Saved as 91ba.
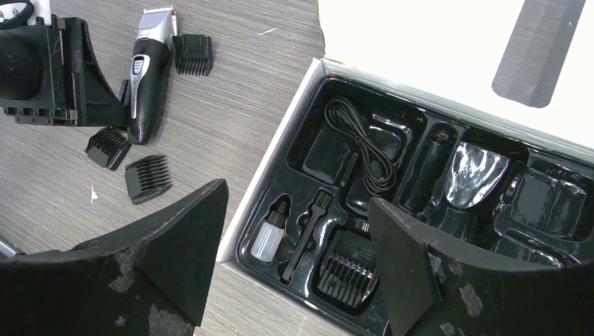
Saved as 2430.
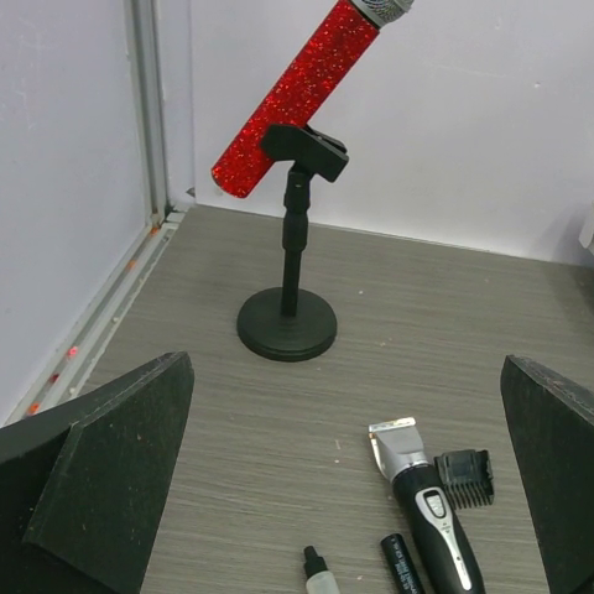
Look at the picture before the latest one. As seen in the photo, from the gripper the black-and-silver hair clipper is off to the left.
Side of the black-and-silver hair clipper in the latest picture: right.
